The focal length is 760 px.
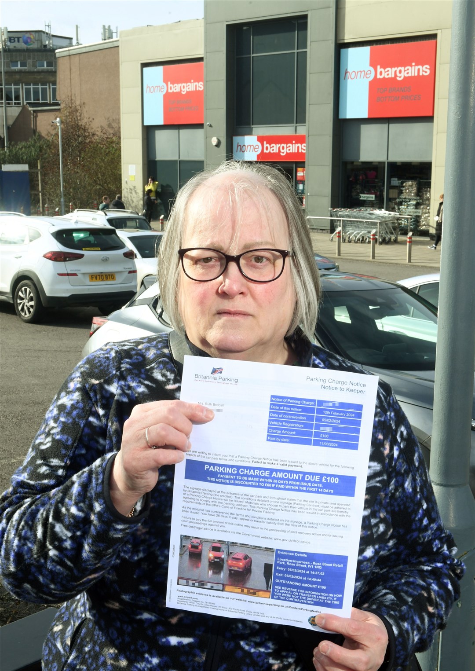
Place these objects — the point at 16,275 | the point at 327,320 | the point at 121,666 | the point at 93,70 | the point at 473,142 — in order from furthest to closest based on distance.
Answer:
the point at 93,70 > the point at 16,275 > the point at 327,320 > the point at 473,142 > the point at 121,666

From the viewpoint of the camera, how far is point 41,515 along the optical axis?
1.53 meters

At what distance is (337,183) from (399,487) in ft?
96.2

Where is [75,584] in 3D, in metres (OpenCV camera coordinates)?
(-0.32, 0.50, 1.51)

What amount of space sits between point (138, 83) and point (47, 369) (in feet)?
97.4

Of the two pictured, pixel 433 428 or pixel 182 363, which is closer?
pixel 182 363

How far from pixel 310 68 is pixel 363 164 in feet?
13.6

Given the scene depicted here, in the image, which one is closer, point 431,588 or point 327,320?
point 431,588

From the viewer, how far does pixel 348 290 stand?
5.92 metres

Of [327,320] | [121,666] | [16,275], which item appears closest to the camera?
[121,666]

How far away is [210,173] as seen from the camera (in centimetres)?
187

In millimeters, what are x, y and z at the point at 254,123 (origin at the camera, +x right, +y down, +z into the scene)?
(712, -8898, 32062)

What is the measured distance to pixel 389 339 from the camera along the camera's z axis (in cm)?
558

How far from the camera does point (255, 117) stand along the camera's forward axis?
32.0 metres

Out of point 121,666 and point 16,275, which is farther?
point 16,275

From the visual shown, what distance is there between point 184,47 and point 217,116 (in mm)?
4356

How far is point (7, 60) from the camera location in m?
79.7

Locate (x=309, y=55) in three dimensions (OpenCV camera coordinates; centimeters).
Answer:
(276, -1072, 2922)

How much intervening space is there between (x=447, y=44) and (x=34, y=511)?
27.5m

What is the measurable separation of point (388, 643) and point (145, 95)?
1462 inches

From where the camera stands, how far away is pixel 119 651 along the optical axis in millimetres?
1607

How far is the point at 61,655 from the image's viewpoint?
169 centimetres

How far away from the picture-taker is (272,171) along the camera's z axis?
74.3 inches
